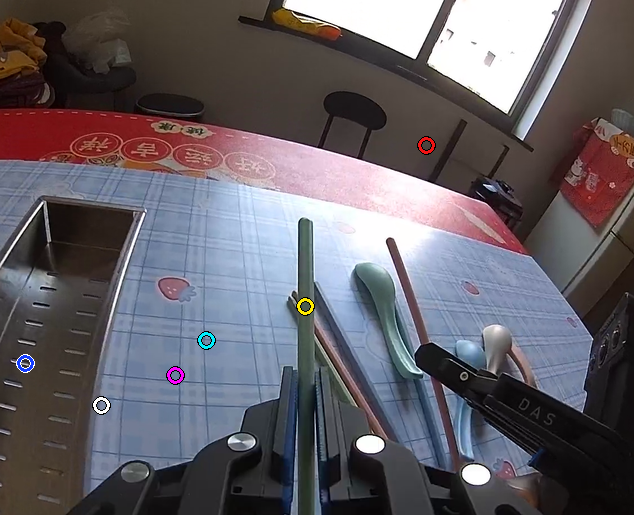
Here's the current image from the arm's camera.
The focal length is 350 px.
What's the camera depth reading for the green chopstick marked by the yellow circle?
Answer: 13.8 centimetres
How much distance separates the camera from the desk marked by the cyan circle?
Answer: 21.9 centimetres
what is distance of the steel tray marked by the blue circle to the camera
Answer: 14.7 centimetres
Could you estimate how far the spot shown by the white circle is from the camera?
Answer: 15.4 centimetres
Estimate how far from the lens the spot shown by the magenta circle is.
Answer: 19.0 centimetres
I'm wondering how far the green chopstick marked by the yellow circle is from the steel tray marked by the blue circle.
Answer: 17.8 centimetres
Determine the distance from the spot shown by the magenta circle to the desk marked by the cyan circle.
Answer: 3.6 centimetres
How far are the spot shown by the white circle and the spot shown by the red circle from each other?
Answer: 155.1 centimetres
